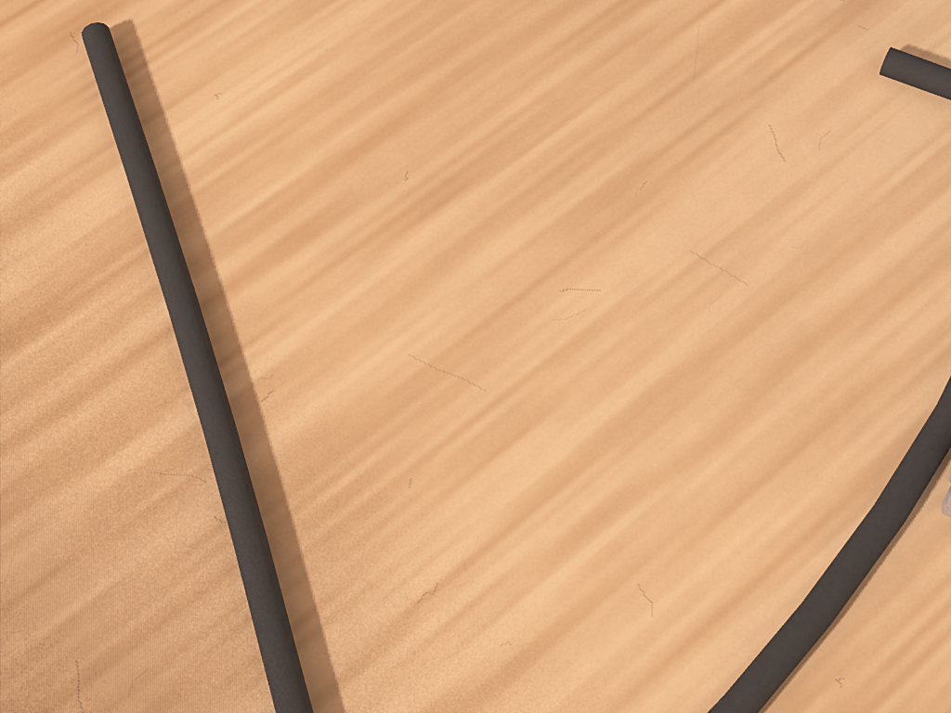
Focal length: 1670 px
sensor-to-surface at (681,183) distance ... 14 inches.
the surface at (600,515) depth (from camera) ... 13 inches.
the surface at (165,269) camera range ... 14 inches.
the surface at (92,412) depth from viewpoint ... 13 inches.
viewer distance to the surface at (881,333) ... 14 inches.
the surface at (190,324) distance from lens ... 13 inches.
